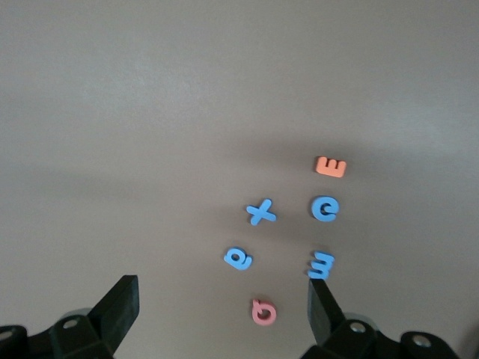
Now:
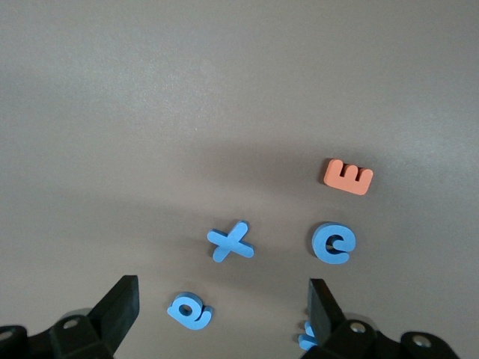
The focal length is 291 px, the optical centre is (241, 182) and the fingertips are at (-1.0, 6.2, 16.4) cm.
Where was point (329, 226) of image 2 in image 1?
[321, 198]
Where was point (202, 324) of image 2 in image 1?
[246, 265]
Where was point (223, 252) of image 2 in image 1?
[257, 218]
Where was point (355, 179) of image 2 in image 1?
[335, 168]
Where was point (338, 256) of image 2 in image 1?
[329, 216]
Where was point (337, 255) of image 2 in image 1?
[328, 216]
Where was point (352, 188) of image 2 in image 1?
[333, 173]
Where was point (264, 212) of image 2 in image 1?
[280, 191]
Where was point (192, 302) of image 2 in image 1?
[239, 252]
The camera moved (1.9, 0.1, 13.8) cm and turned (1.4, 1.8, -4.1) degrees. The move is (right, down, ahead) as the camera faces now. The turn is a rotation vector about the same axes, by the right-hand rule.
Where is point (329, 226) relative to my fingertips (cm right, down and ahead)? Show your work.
Match in image 1: (321, 198)
Lens distortion: small
With the camera's turn undone = (321, 198) rotated by (-1.4, -1.8, 4.1) degrees = (310, 210)
Shift in x = 310 − 329 = -19 px
Pixels from centre = 310 − 241 = 69 px
Depth = (focal length × move right − pixels from centre × move ahead) / shift = (291 × 1.9 − 69 × 13.8) / (-19) = (552.9 − 952.2) / (-19) = -399.3 / (-19) = 21.0 cm
Right of the camera = (x − centre x) × depth / focal length = (329 − 241) × 21.0 / 291 = 6.4 cm
Down from the camera = (y − centre y) × depth / focal length = (226 − 182) × 21.0 / 291 = 3.2 cm
From the fingertips = (right, down, depth) − fingertips = (6.4, 3.2, 21.0) − (-1.0, 6.2, 16.4) = (7.4, -3.0, 4.6) cm
Between the fingers? no
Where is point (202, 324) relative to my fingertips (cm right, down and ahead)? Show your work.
Match in image 1: (246, 265)
Lens distortion: small
With the camera's turn undone = (246, 265) rotated by (-1.4, -1.8, 4.1) degrees = (231, 273)
Shift in y = 273 − 324 = -51 px
Pixels from centre = 273 − 182 = 91 px
Depth = (focal length × move down − pixels from centre × move ahead) / shift = (291 × 0.1 − 91 × 13.8) / (-51) = (29.1 − 1255.8) / (-51) = -1226.7 / (-51) = 24.1 cm
Right of the camera = (x − centre x) × depth / focal length = (202 − 241) × 24.1 / 291 = -3.2 cm
Down from the camera = (y − centre y) × depth / focal length = (324 − 182) × 24.1 / 291 = 11.8 cm
From the fingertips = (right, down, depth) − fingertips = (-3.2, 11.8, 24.1) − (-1.0, 6.2, 16.4) = (-2.2, 5.6, 7.7) cm
Between the fingers? no
